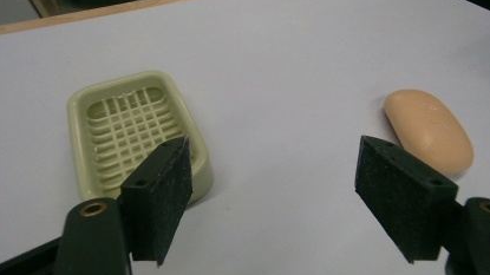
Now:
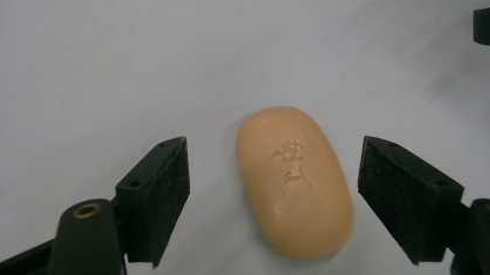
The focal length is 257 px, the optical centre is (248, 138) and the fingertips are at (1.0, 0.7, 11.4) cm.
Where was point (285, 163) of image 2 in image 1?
[427, 115]
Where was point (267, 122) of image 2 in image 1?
[407, 96]
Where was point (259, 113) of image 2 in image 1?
[398, 92]
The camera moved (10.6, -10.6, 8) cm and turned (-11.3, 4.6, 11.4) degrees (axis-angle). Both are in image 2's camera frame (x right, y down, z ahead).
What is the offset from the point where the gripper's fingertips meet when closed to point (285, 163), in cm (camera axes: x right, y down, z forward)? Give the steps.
Match in image 1: (427, 115)
Lens distortion: small
Without the rotation = (427, 115) rotated by (11.3, -4.6, -11.4) degrees = (393, 32)
Shift in y = 32 − 163 = -131 px
Pixels from centre = 32 − 138 = -106 px
Depth = (focal length × move down − pixels from centre × move ahead) ÷ shift = (257 × (-10.6) − (-106) × 8) ÷ (-131) = (-2724.2 − (-848)) ÷ (-131) = -1876.2 ÷ (-131) = 14.3 cm
Right of the camera = (x − centre x) × depth ÷ focal length = (285 − 248) × 14.3 ÷ 257 = 2.1 cm
Down from the camera = (y − centre y) × depth ÷ focal length = (163 − 138) × 14.3 ÷ 257 = 1.4 cm
Offset = (right, down, depth) − fingertips = (2.1, 1.4, 14.3) − (1.0, 0.7, 11.4) = (1.1, 0.7, 2.9) cm
Between the fingers? no
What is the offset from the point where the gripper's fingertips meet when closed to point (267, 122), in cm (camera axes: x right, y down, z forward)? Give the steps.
Match in image 1: (407, 96)
Lens distortion: small
Without the rotation = (407, 96) rotated by (11.3, -4.6, -11.4) degrees = (372, 15)
Shift in y = 15 − 122 = -107 px
Pixels from centre = 15 − 138 = -123 px
Depth = (focal length × move down − pixels from centre × move ahead) ÷ shift = (257 × (-10.6) − (-123) × 8) ÷ (-107) = (-2724.2 − (-984)) ÷ (-107) = -1740.2 ÷ (-107) = 16.3 cm
Right of the camera = (x − centre x) × depth ÷ focal length = (267 − 248) × 16.3 ÷ 257 = 1.2 cm
Down from the camera = (y − centre y) × depth ÷ focal length = (122 − 138) × 16.3 ÷ 257 = -1.0 cm
Offset = (right, down, depth) − fingertips = (1.2, -1.0, 16.3) − (1.0, 0.7, 11.4) = (0.2, -1.7, 4.9) cm
Between the fingers? no
